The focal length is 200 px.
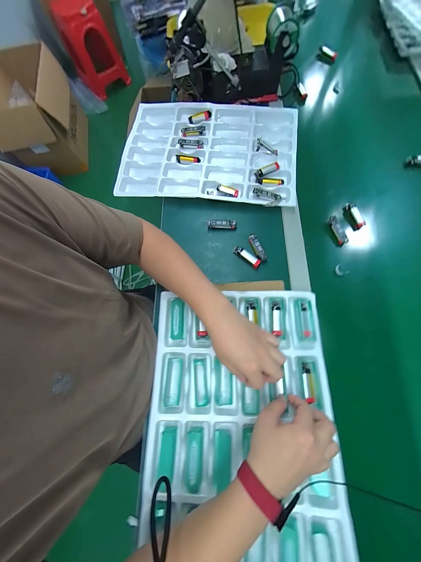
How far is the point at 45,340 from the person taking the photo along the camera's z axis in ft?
0.638

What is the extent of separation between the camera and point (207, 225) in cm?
48.4

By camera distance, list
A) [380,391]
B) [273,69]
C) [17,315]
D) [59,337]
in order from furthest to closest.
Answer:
1. [273,69]
2. [380,391]
3. [59,337]
4. [17,315]

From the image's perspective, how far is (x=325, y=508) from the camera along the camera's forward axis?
0.294 m

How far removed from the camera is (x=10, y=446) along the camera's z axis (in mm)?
165

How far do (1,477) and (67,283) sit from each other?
168mm

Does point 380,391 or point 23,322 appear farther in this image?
point 380,391

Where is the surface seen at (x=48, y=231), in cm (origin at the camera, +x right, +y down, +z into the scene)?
(-17.0, -5.2, 20.5)

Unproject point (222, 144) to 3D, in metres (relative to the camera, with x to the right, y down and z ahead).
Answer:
(0.034, -0.385, 0.553)

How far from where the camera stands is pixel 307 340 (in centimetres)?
37.6

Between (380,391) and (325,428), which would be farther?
(380,391)

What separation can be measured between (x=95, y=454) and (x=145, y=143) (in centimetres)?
70.8

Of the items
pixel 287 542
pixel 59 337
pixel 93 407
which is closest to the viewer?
pixel 59 337

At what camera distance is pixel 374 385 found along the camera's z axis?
466 millimetres

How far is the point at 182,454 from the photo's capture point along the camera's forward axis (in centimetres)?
32.5

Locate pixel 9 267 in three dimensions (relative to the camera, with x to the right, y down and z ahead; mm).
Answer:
(-177, -12, 172)

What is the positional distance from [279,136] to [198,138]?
22.7 centimetres

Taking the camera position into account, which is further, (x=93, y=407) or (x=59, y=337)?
(x=93, y=407)

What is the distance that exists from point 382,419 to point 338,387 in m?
0.091

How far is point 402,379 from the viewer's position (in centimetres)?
45.2

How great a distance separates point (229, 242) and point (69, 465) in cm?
43.9

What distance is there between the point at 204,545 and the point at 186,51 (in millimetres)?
956

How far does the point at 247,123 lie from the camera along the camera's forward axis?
1.814 feet
